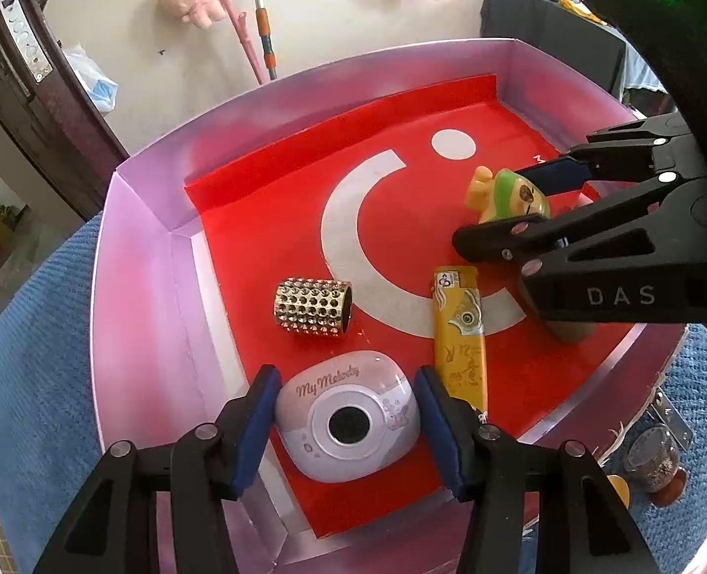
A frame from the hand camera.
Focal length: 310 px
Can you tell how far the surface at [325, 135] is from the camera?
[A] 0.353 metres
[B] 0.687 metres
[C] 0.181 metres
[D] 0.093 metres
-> C
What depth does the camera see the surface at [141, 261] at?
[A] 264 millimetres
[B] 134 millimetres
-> B
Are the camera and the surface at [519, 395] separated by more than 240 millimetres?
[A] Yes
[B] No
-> B
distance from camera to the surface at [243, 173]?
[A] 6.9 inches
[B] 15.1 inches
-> A
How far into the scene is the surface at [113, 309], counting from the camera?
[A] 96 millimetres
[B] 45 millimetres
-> A
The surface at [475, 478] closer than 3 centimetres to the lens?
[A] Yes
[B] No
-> B
